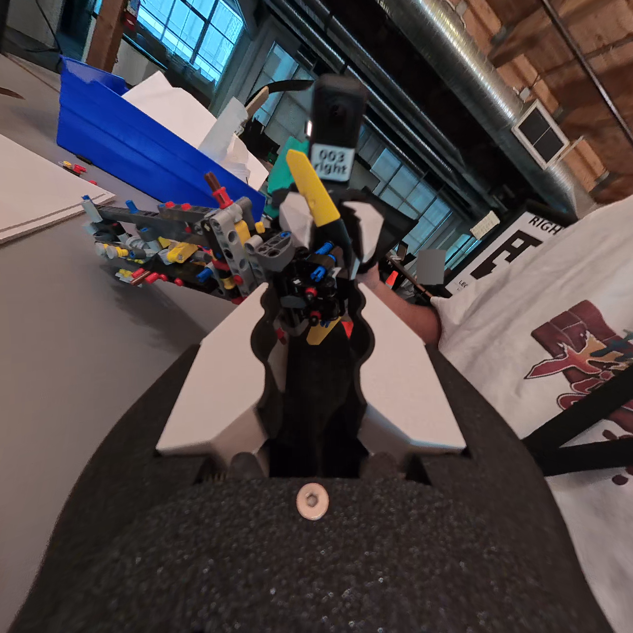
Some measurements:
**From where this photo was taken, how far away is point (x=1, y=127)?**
31.1 cm, roughly.

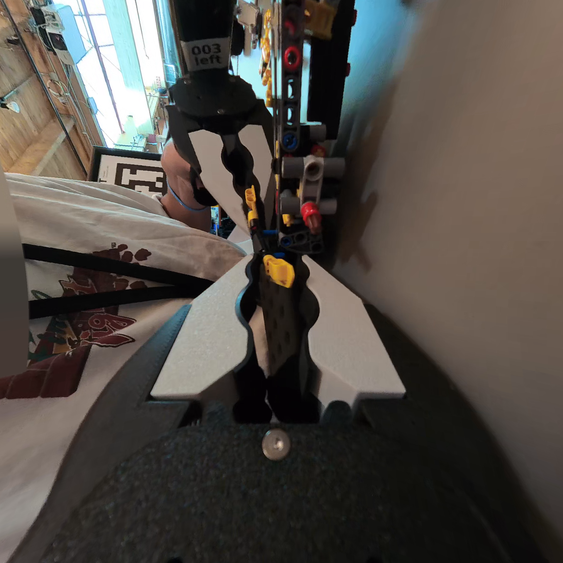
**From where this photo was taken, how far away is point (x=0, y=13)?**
293.5 cm, roughly.

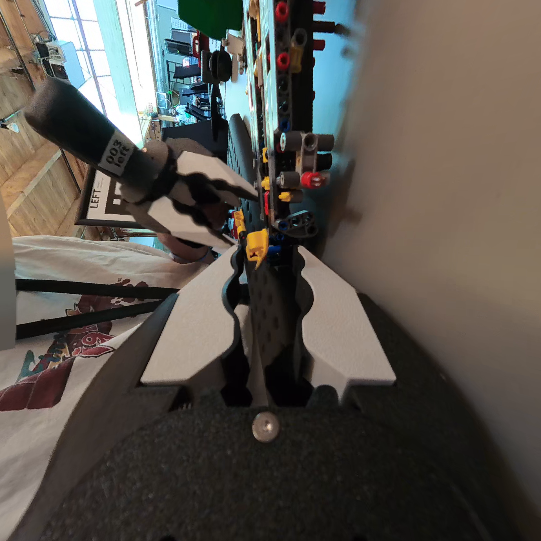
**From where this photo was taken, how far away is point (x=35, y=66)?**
344.9 cm, roughly.

